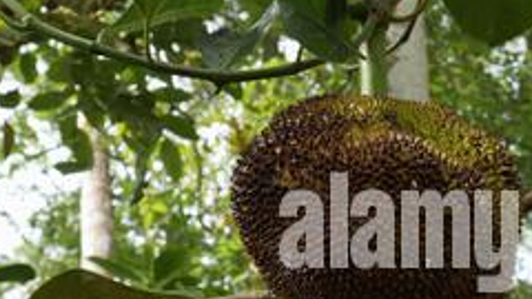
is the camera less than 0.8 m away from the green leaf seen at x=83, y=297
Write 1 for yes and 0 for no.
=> 0
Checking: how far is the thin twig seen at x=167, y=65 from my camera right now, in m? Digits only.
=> 1.38
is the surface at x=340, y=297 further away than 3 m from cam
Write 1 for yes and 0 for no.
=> 0
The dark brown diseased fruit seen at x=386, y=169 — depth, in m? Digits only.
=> 1.25
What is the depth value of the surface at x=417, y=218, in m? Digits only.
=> 1.25
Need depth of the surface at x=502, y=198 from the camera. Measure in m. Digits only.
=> 1.28
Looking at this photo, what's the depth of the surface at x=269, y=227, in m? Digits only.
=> 1.31
